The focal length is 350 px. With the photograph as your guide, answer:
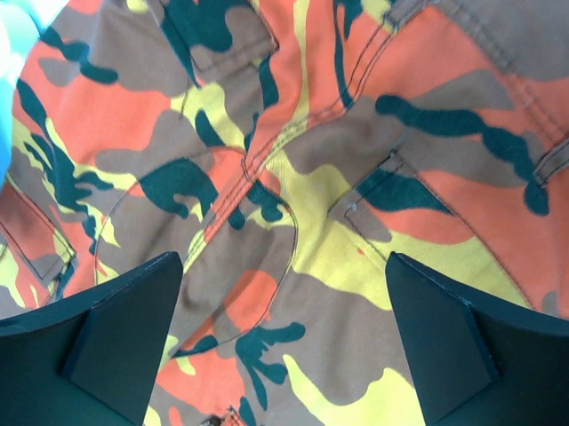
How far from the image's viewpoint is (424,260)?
0.208 m

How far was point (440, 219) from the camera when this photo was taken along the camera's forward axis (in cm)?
19.9

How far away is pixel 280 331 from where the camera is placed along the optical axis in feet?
0.846

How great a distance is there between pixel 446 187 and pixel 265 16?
144 mm

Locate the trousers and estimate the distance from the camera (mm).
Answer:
[293, 204], 229 mm

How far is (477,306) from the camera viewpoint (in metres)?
0.084

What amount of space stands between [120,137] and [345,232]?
0.588ft

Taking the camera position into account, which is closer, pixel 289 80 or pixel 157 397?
pixel 289 80

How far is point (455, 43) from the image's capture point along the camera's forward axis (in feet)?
0.579

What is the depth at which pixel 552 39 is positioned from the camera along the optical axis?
0.164 meters

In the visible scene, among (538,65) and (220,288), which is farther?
(220,288)

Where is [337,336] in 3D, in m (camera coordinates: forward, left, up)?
(0.243, -0.039, -0.087)

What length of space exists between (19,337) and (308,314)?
20.3cm

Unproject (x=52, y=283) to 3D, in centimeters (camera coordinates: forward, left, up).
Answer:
(34.8, 23.0, -7.2)

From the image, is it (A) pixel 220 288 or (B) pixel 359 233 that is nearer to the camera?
(B) pixel 359 233

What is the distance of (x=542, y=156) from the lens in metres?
0.175

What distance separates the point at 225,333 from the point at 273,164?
0.143 m

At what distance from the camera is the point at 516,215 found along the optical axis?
185 mm
